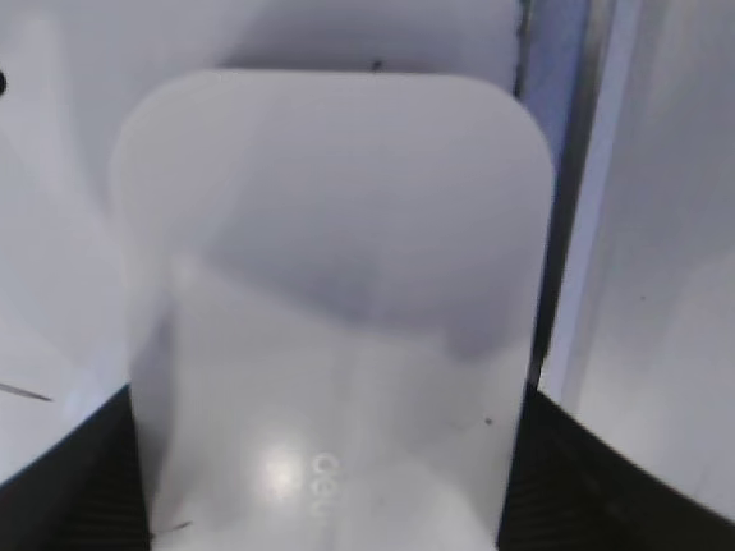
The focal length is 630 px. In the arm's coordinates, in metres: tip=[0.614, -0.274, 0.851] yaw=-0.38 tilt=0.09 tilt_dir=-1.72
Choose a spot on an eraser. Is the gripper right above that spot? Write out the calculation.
Eraser: at (334, 345)
Going straight down, the gripper lands at: (323, 415)
Gap right in the picture ≈ 0.001 m
Gap up in the picture ≈ 0.026 m
Picture right, in the arm's axes = (cos(yaw), sin(yaw)) = (cos(-0.38), sin(-0.38)) = (0.929, -0.371)
Picture up, in the arm's axes = (-sin(yaw), cos(yaw)) = (0.371, 0.929)
Move = gap right × picture right + gap up × picture up = 0.001 × (0.929, -0.371) + 0.026 × (0.371, 0.929) = (0.011, 0.024) m
Goal = tip + move = (0.614, -0.274) + (0.011, 0.024) = (0.625, -0.250) m
Distance to move = √(0.011² + 0.024²) = 0.026 m
Lined up (within 0.02 m)? 0.026 ≥ 0.02, so no
